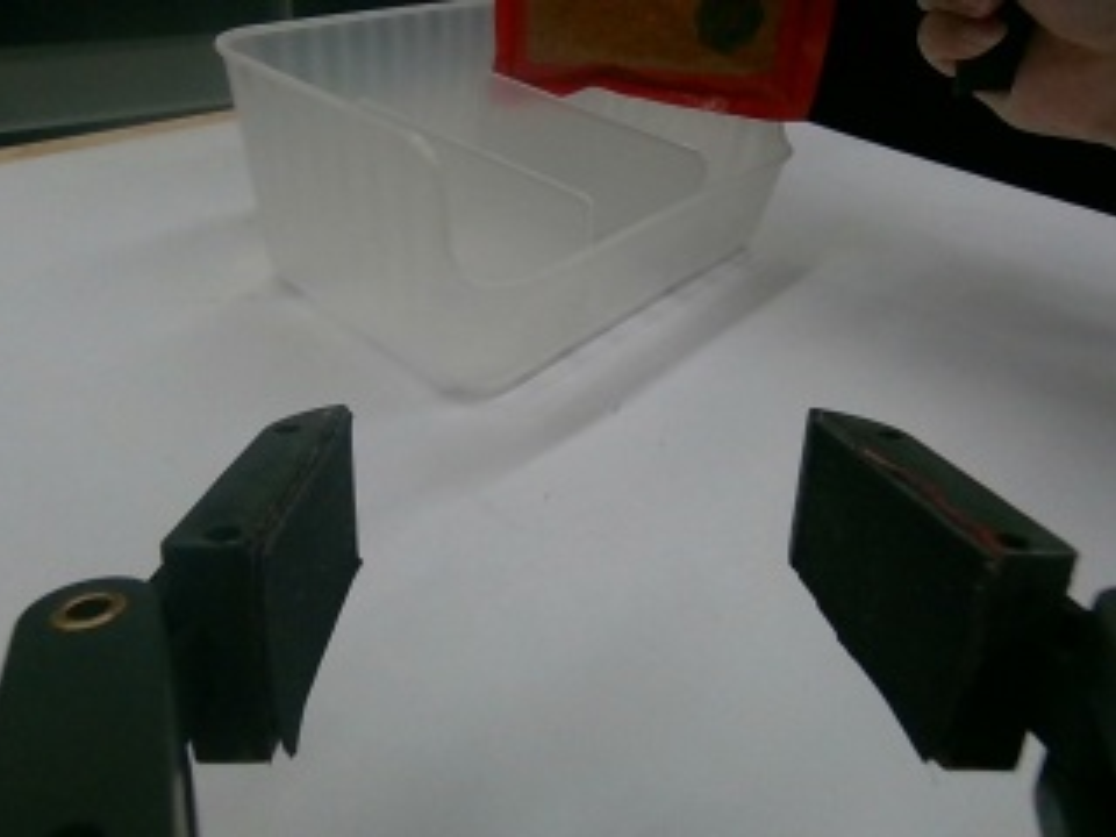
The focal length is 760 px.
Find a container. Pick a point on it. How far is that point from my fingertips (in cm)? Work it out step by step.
Where the fingertips would meet: pixel (567, 469), depth ≈ 11.4 cm
Container: pixel (483, 210), depth ≈ 29.0 cm
Ahead = object depth - fingertip depth = 29.0 - 11.4 = 17.6 cm
Right of the fingertips ≈ -1.7 cm
Down from the fingertips ≈ -8.7 cm
Total distance = √(ahead² + right² + down²) = √(17.6² + (-1.7)² + (-8.7)²) = 19.7 cm
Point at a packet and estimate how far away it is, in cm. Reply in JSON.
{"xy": [587, 50], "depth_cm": 35.1}
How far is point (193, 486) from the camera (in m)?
0.227
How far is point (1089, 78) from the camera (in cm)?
26.5
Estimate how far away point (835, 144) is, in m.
0.539
